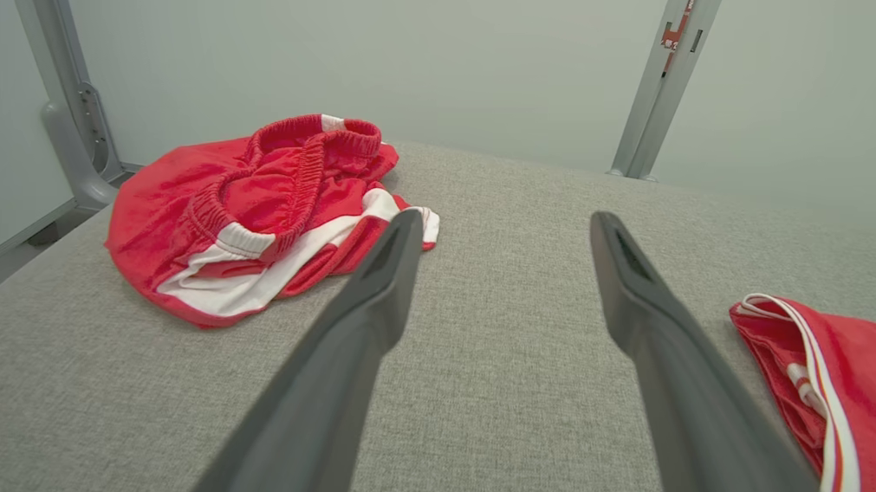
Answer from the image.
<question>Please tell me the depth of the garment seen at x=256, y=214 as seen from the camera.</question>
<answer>Roughly 24.5 centimetres from the viewpoint.</answer>
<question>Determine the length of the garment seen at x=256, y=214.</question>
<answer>19.6 centimetres, roughly.</answer>
